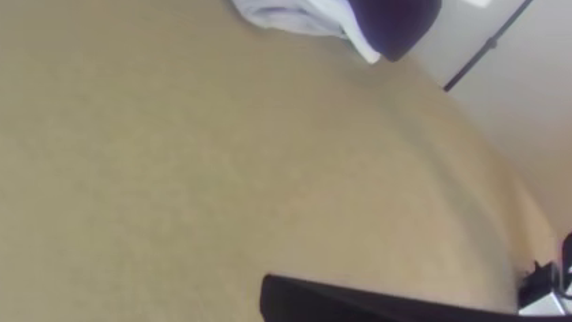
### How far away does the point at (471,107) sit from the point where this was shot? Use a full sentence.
In camera coordinates, the point at (471,107) has a depth of 135.5 cm.

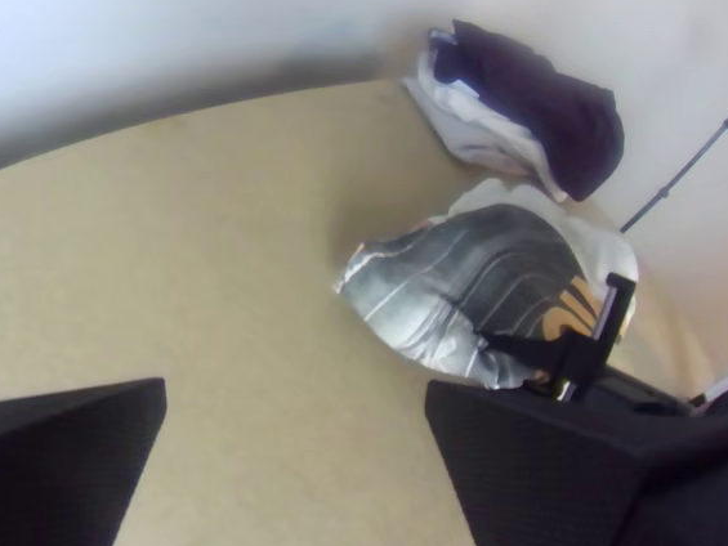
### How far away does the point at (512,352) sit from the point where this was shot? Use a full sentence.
In camera coordinates, the point at (512,352) has a depth of 28.5 cm.

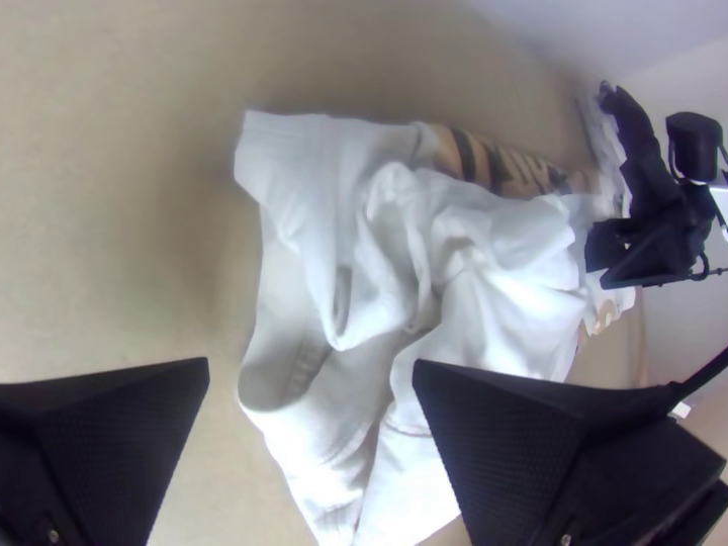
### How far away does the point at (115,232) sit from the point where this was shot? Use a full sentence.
In camera coordinates, the point at (115,232) has a depth of 10.8 cm.

